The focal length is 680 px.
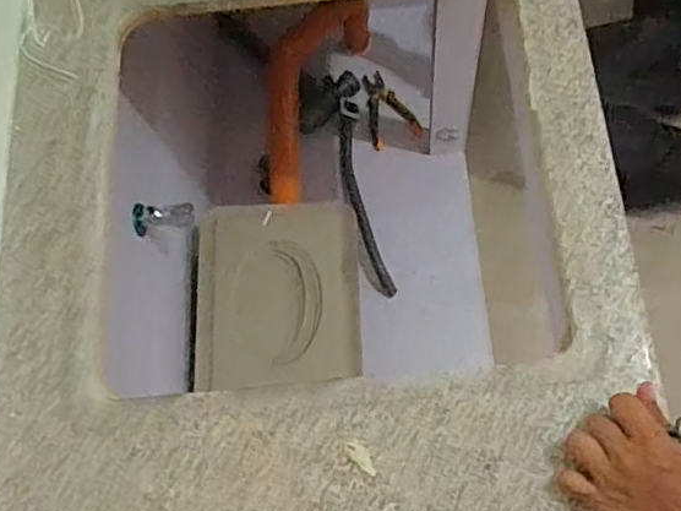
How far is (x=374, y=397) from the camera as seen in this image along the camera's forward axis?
590 millimetres

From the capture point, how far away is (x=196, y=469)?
0.584 metres

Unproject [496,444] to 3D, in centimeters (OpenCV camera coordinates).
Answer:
(13.2, 16.0, 56.6)

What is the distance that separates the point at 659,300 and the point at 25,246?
1507 mm

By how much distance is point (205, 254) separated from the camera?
1.131 metres

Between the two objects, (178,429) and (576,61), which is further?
(576,61)

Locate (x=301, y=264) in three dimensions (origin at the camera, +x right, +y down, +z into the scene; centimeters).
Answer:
(-6.1, 1.4, 111.9)

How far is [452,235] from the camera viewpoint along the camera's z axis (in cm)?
140.5

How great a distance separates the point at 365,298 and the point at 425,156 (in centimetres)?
31.9

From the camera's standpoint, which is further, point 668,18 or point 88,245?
point 668,18

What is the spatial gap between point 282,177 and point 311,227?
18.3cm

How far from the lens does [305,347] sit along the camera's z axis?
107.8 centimetres

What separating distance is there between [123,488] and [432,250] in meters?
0.925

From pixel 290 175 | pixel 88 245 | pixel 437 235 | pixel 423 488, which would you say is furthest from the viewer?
pixel 437 235

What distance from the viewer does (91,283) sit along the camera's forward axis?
2.126 feet

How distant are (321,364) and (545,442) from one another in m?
0.551

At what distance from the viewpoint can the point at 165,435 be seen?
59.5 centimetres

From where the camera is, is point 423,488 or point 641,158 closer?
point 423,488

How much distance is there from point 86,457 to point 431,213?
0.945 m

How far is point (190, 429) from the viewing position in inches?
23.37

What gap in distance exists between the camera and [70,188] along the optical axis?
2.240 feet

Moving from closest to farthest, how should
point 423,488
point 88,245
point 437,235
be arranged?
1. point 423,488
2. point 88,245
3. point 437,235

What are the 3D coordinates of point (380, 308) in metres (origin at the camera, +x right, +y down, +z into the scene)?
(0.083, 0.108, 1.398)
